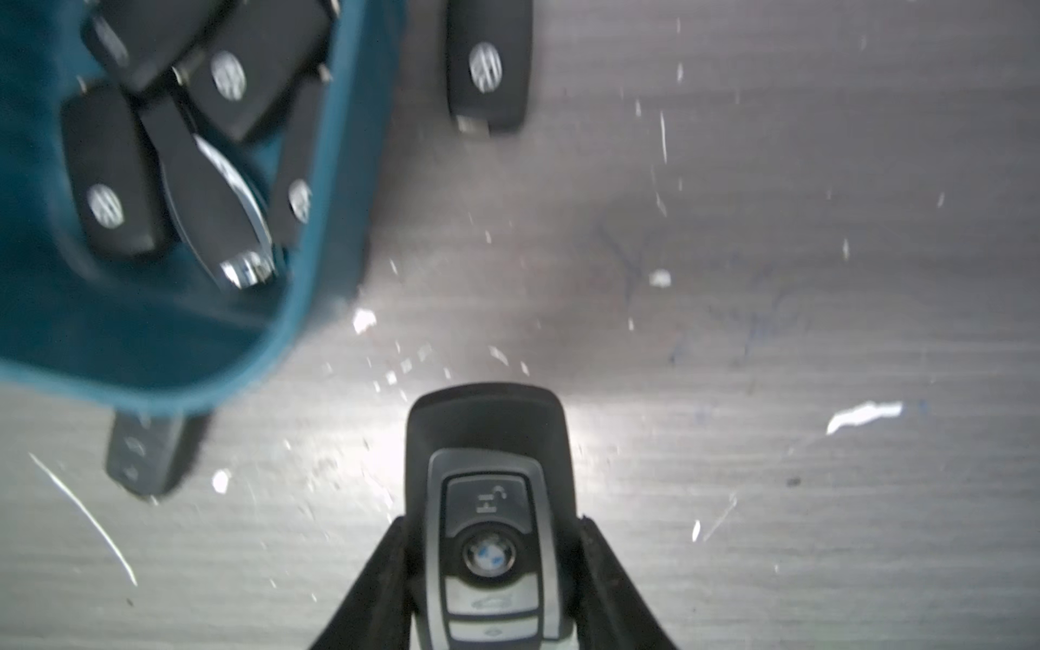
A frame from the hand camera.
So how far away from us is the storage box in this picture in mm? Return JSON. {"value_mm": 140}
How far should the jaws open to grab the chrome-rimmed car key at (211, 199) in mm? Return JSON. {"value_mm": 32}
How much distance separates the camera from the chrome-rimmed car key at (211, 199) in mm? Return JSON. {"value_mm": 145}
